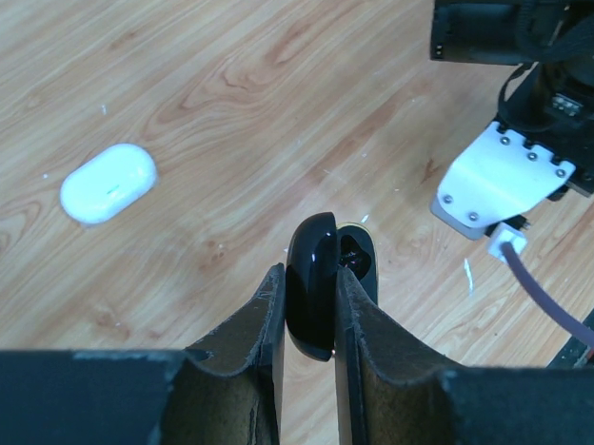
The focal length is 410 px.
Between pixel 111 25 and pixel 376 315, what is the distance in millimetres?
329

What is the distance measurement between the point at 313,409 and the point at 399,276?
127 mm

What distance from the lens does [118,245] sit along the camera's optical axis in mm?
309

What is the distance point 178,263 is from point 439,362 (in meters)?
0.269

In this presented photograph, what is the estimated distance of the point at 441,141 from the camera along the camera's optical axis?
361 mm

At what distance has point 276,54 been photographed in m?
0.344

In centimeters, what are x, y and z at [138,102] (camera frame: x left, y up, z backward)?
(12.1, 9.3, -32.2)

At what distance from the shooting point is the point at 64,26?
1.046ft

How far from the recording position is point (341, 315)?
0.110 m

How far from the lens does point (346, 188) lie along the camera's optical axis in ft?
1.123

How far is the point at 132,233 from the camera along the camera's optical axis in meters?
0.312

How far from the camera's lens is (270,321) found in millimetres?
94

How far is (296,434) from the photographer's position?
12.42 inches

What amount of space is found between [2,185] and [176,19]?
180 mm

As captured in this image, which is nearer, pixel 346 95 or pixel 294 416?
pixel 294 416

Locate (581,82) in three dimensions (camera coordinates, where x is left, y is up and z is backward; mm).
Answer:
(-150, 74, -209)

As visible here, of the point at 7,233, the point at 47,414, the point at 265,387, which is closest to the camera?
the point at 47,414

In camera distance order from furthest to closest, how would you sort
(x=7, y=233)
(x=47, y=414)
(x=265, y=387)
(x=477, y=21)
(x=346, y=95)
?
(x=346, y=95)
(x=7, y=233)
(x=477, y=21)
(x=265, y=387)
(x=47, y=414)

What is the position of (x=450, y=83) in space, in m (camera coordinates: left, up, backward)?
(-0.140, 0.127, -0.368)

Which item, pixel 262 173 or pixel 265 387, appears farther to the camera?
pixel 262 173

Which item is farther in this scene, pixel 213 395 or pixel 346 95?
pixel 346 95

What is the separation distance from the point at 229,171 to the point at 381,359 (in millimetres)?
273

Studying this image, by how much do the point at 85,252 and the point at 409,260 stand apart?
25.3 cm
